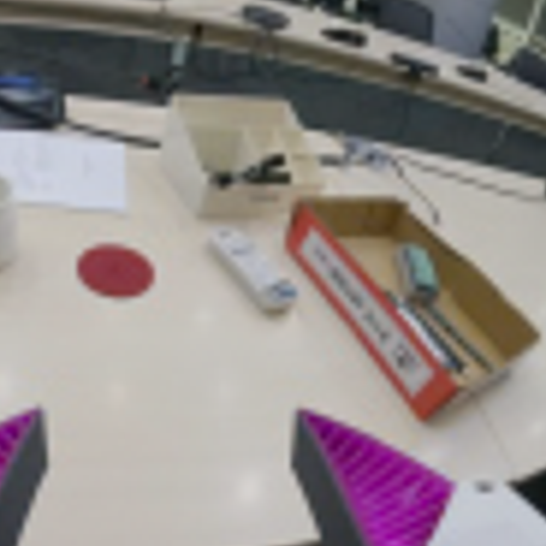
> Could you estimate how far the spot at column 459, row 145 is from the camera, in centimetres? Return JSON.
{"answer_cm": 348.4}
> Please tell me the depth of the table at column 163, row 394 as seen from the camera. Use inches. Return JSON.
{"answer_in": 18.8}
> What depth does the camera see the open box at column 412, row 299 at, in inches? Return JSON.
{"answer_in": 28.4}
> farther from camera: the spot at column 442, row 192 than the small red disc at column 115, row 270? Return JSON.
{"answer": true}
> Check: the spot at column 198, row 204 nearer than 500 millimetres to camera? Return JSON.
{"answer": false}
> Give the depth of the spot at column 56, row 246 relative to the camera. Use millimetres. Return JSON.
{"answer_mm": 582}
